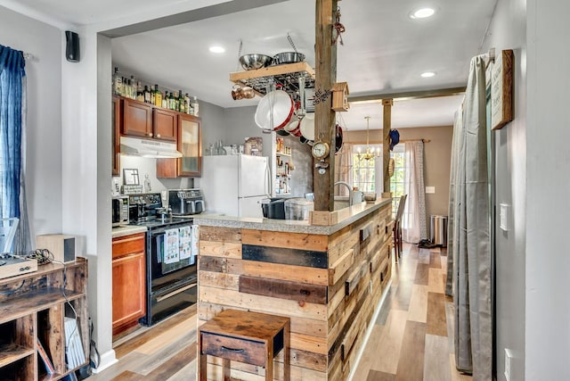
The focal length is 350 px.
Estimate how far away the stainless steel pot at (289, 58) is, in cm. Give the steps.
Opposite edges: (273, 59), (304, 56)
True size ≈ 24.1 cm
Apparent size = √((304 − 273)² + (59 − 56)²) = 31 px
Distance = focal length × true size ÷ apparent size = 350 × 24.1 ÷ 31 = 272.1 cm
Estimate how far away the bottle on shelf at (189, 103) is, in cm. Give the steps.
Opposite edges: (188, 93), (186, 113)
True size ≈ 25.3 cm
Apparent size = √((188 − 186)² + (113 − 93)²) = 20 px
Distance = focal length × true size ÷ apparent size = 350 × 25.3 ÷ 20 = 442.8 cm
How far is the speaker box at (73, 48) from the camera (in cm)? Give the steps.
Opposite edges: (72, 31), (72, 62)
True size ≈ 22.5 cm
Apparent size = 62 − 31 = 31 px
Distance = focal length × true size ÷ apparent size = 350 × 22.5 ÷ 31 = 254.0 cm
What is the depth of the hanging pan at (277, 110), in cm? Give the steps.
Opposite edges: (275, 90), (275, 131)
True size ≈ 30.4 cm
Apparent size = 131 − 90 = 41 px
Distance = focal length × true size ÷ apparent size = 350 × 30.4 ÷ 41 = 259.5 cm
